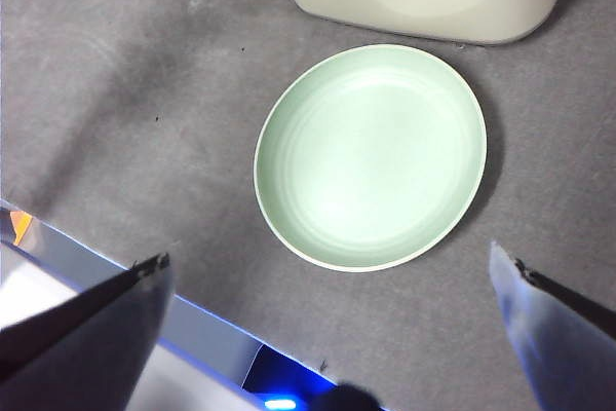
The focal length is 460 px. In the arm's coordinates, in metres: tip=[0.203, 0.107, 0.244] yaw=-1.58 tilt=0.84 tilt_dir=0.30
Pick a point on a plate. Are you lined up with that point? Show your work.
Plate: pixel (370, 158)
Going straight down, the gripper lands at: (436, 336)
Gap right in the image ≈ -0.043 m
Gap up in the image ≈ 0.145 m
Image right, in the arm's axes = (cos(yaw), sin(yaw)) = (cos(-1.58), sin(-1.58)) = (-0.009, -1.000)
Image up, in the arm's axes = (-sin(yaw), cos(yaw)) = (1.000, -0.009)
Move = gap right · image right + gap up · image up = -0.043 · (-0.009, -1.000) + 0.145 · (1.000, -0.009) = (0.145, 0.042) m
New position = tip + move = (0.203, 0.107) + (0.145, 0.042) = (0.348, 0.149) m
Distance to move = √(0.145² + 0.042²) = 0.151 m
Lined up (within 0.02 m)? 0.151 ≥ 0.02, so no
